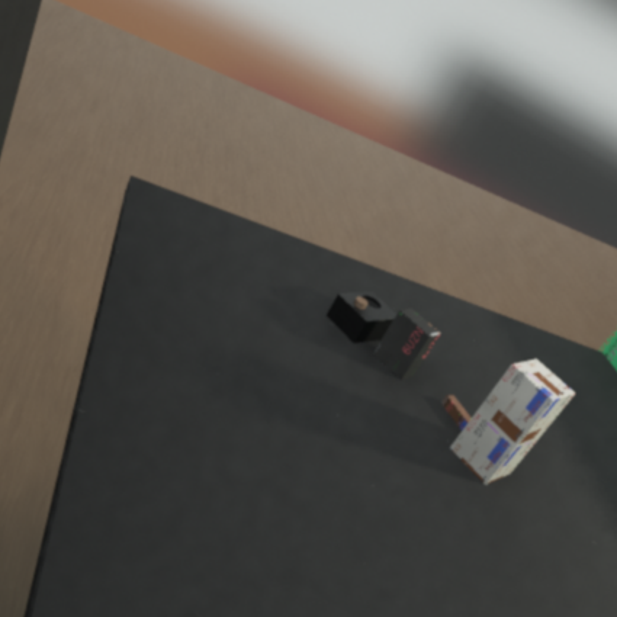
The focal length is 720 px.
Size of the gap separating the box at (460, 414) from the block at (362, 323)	13 cm
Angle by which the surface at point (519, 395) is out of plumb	0°
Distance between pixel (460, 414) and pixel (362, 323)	17 cm
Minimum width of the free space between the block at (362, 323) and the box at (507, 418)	19 cm
